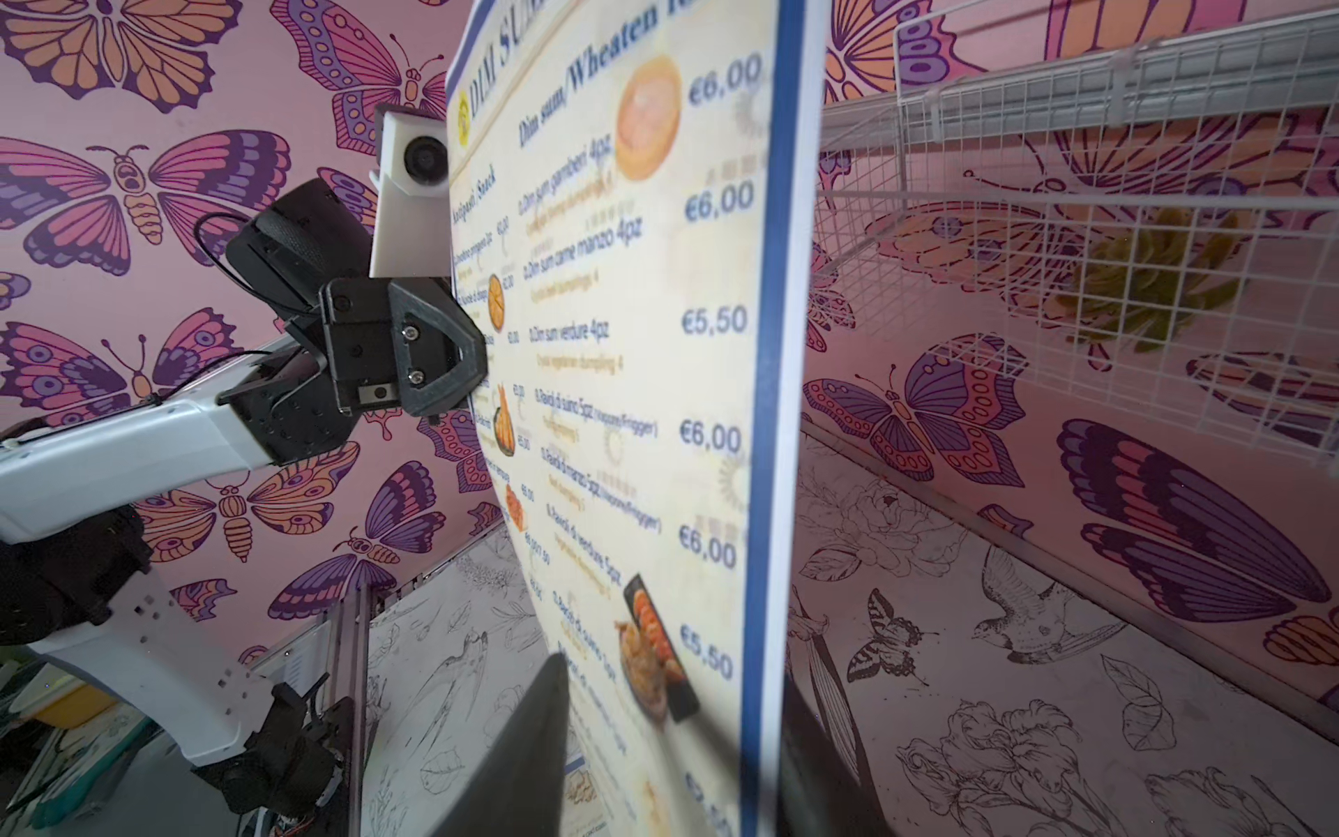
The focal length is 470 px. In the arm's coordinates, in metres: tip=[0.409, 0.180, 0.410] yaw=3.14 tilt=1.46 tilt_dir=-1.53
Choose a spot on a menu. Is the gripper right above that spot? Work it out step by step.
Menu: pixel (634, 117)
Going straight down, the gripper lands at: (660, 678)
Gap right in the picture ≈ 0.025 m, after correcting for the viewing angle (in raw pixels, the point is left of the landing spot)
Gap up in the picture ≈ 0.040 m
Picture right, in the arm's axes = (cos(yaw), sin(yaw)) = (cos(3.14), sin(3.14)) = (-1.000, 0.002)
Picture up, in the arm's axes = (-sin(yaw), cos(yaw)) = (-0.002, -1.000)
Move = gap right × picture right + gap up × picture up = 0.025 × (-1.000, 0.002) + 0.040 × (-0.002, -1.000) = (-0.025, -0.040) m
New position = tip + move = (0.409, 0.180) + (-0.025, -0.040) = (0.384, 0.140) m
Distance to move = √((-0.025)² + (-0.040)²) = 0.047 m
Lined up (within 0.02 m)? 0.047 ≥ 0.02, so no
